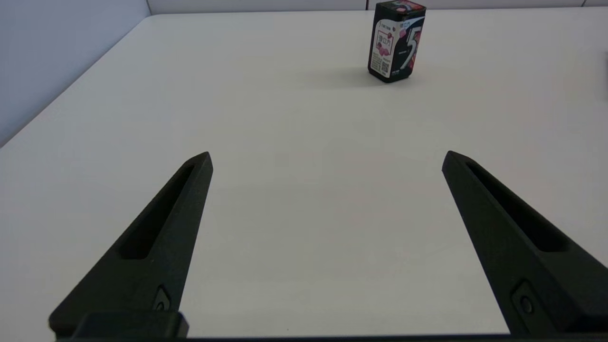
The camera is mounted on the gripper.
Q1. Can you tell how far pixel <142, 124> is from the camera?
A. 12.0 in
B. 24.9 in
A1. A.

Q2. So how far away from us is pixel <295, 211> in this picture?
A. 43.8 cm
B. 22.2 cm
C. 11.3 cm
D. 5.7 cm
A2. B.

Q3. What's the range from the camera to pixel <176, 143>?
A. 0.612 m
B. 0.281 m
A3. B.

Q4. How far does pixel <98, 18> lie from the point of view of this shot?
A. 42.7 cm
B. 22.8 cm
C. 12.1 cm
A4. A.

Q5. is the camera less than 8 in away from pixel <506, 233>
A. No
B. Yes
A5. B.

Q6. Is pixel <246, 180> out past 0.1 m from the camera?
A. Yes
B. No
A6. A.

